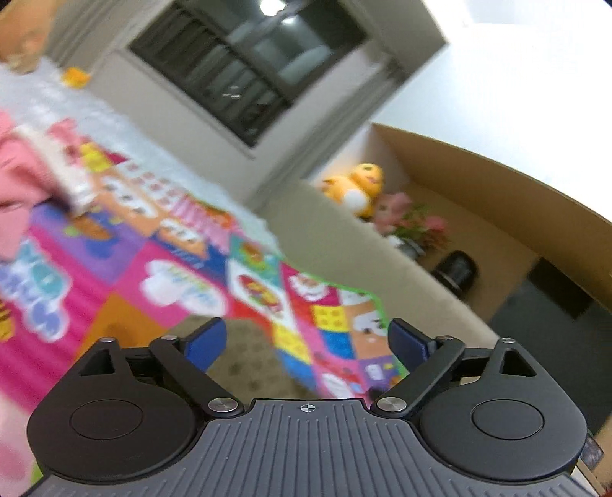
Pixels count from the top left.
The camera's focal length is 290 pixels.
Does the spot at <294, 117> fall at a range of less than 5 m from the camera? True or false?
True.
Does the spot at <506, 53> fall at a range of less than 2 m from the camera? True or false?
True.
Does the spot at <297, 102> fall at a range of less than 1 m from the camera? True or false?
False.
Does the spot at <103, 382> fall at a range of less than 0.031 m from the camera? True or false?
False.
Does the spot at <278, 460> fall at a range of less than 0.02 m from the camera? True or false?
False.
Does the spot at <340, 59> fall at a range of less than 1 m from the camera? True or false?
False.
